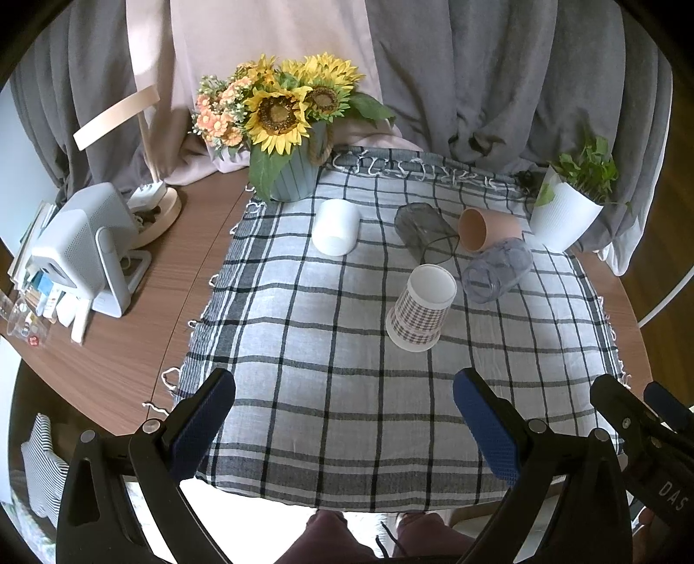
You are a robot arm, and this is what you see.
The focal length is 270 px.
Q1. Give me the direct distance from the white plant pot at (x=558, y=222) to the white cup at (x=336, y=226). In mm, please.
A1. 432

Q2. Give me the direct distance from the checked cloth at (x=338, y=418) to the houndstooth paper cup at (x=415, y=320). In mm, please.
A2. 135

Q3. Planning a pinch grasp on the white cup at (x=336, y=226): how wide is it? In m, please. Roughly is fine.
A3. 0.06

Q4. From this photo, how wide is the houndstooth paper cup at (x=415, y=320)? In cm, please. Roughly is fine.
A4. 5

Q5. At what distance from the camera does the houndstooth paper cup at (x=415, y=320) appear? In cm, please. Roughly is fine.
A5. 27

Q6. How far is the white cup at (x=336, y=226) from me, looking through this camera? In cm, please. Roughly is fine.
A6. 36

